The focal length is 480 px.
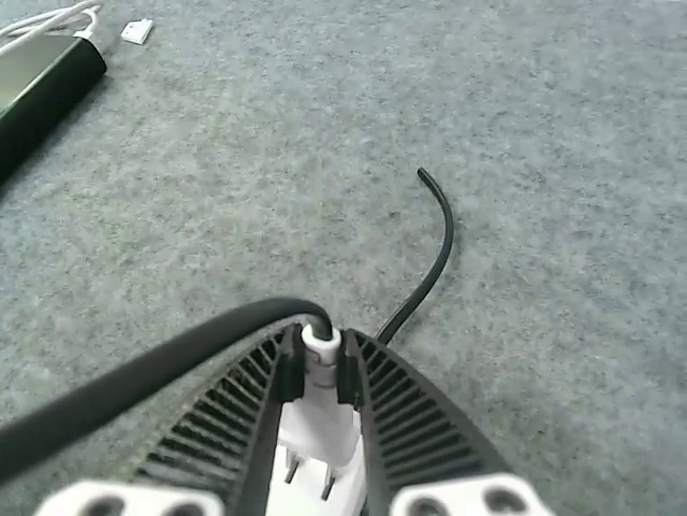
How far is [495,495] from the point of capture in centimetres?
7.5

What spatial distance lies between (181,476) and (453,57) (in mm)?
271

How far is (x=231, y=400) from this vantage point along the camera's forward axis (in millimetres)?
95

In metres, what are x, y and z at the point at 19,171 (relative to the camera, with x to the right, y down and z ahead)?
(-0.190, -0.050, 0.276)

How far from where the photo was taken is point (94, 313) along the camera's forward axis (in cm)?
21.2

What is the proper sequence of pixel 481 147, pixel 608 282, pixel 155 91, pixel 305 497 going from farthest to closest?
pixel 155 91 > pixel 481 147 > pixel 608 282 > pixel 305 497

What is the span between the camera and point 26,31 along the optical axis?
14.10 inches

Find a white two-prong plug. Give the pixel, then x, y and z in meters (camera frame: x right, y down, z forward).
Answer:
(317, 425), at (-0.010, 0.047, 0.136)

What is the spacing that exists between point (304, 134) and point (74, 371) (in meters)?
0.156

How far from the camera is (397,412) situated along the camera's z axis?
0.098 meters

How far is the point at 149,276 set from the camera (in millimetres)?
219

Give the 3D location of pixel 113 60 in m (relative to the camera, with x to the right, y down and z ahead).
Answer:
(-0.165, -0.135, 0.332)

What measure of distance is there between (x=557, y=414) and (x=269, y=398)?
108mm

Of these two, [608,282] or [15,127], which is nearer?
[608,282]

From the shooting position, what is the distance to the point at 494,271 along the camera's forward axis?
0.198m

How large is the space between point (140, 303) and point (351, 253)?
0.095 meters

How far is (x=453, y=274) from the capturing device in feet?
0.656

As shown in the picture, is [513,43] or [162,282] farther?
[513,43]
